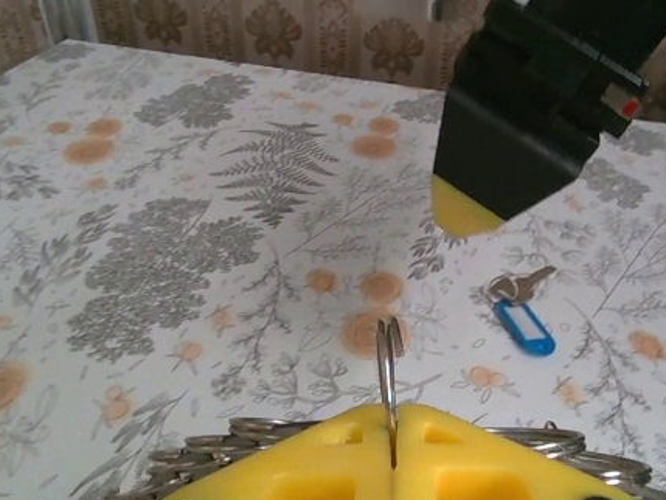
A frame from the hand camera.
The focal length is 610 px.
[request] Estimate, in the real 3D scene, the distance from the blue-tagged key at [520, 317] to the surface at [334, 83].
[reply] Approximately 35.9 cm.
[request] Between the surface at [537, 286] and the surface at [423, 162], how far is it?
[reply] Approximately 16.5 cm.
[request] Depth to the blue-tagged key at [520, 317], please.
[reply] Approximately 36.7 cm.
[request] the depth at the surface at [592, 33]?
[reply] Approximately 21.0 cm.
